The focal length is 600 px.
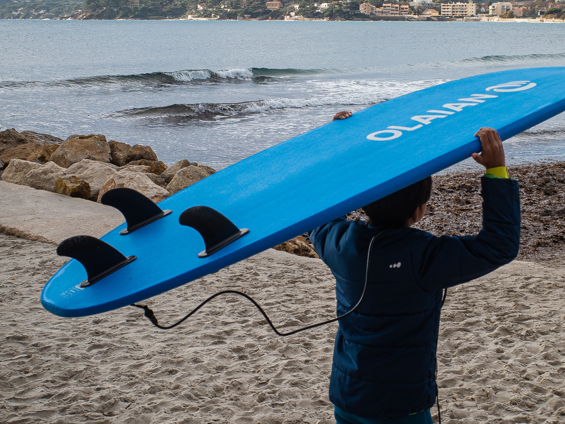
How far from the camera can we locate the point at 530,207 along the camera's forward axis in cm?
678

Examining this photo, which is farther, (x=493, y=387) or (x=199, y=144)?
(x=199, y=144)

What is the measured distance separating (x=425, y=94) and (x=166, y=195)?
4.57 metres

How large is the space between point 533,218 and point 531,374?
370cm

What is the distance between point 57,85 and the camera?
24173 mm

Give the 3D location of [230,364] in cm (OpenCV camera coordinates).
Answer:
(-28, 84, 334)

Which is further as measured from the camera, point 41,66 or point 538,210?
point 41,66

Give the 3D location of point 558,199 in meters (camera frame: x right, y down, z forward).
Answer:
(3.28, -0.14, 6.99)

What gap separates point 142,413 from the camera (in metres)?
2.89

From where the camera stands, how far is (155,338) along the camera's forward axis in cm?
366

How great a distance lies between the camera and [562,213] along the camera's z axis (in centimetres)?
655

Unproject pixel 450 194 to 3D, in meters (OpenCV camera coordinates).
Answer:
(2.09, -0.21, 7.38)

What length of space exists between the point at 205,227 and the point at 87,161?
663 cm

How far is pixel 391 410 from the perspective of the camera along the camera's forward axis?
157cm

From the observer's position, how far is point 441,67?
33.1 metres

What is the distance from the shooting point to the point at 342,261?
1632 millimetres

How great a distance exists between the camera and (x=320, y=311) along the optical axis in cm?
394

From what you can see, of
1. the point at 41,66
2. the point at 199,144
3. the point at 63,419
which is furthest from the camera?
the point at 41,66

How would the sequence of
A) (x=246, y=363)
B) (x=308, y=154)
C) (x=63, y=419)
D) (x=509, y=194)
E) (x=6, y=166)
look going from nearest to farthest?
(x=509, y=194) < (x=308, y=154) < (x=63, y=419) < (x=246, y=363) < (x=6, y=166)

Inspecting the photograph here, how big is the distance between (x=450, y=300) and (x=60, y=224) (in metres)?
3.56

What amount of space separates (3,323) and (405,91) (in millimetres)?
20852

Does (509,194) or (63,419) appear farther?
(63,419)

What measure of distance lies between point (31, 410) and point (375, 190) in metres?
2.23
